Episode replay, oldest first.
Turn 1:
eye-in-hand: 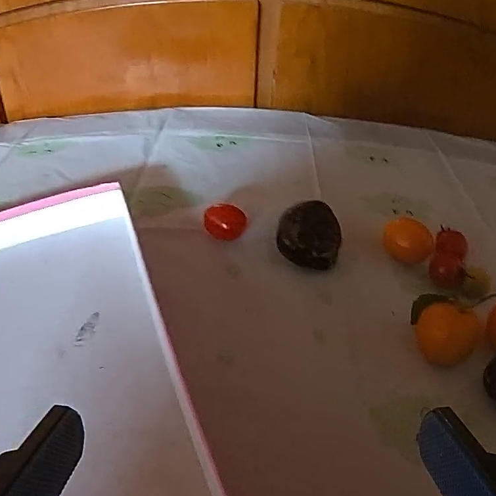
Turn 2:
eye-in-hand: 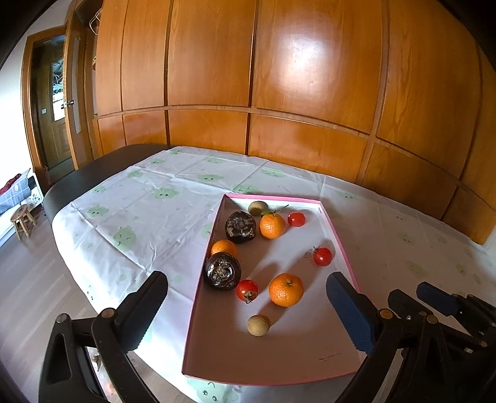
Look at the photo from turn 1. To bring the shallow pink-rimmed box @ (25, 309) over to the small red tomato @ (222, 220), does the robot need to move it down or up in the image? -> Up
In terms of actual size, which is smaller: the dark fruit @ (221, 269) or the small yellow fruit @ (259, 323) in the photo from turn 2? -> The small yellow fruit
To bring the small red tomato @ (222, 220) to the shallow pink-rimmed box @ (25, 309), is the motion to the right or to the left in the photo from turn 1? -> Left
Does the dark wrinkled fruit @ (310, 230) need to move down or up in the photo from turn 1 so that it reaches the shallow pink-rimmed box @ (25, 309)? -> Down
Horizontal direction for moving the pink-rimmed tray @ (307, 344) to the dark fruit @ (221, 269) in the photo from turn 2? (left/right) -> Left
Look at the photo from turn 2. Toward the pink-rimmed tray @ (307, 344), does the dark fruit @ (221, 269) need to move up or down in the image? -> Down
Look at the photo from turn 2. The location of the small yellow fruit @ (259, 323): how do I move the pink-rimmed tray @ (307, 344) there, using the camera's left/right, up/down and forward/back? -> Left by 5.4 cm, up by 3.5 cm and forward by 0.1 cm
